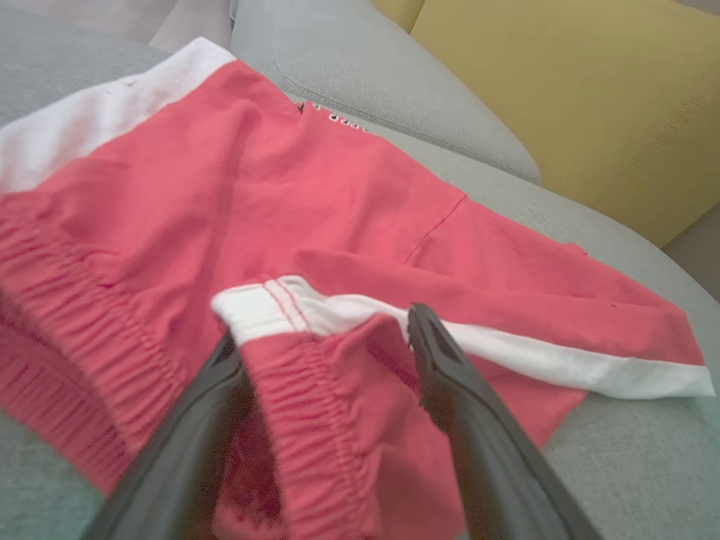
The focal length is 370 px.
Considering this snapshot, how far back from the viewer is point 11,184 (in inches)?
4.29

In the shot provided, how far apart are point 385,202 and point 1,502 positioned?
0.576 ft

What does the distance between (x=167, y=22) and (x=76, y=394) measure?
5.880ft

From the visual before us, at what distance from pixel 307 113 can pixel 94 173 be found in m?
0.128

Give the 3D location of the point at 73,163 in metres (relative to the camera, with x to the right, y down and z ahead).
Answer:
(-0.102, -0.039, 0.124)

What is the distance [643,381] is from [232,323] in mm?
217

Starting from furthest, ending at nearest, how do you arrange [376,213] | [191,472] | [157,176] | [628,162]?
[628,162] → [376,213] → [157,176] → [191,472]

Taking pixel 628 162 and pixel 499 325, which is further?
pixel 628 162

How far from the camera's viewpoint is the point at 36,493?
74mm

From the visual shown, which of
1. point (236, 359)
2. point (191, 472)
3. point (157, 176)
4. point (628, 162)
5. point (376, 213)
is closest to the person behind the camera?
point (191, 472)

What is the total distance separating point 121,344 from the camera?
0.291ft

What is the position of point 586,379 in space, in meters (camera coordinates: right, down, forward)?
(0.101, 0.049, 0.166)

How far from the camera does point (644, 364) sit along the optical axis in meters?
0.194

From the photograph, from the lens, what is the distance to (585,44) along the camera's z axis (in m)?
0.751

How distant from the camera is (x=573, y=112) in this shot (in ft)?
2.438

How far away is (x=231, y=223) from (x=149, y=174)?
37 mm

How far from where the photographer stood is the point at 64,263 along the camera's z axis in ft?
0.306

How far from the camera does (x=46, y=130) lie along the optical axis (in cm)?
13.0

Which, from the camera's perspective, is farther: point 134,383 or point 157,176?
point 157,176

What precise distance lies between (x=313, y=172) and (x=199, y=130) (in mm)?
58

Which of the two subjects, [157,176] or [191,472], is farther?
[157,176]

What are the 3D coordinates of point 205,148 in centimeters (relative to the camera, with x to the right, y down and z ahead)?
(-7.0, -5.5, 16.2)

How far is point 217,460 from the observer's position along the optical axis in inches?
2.66
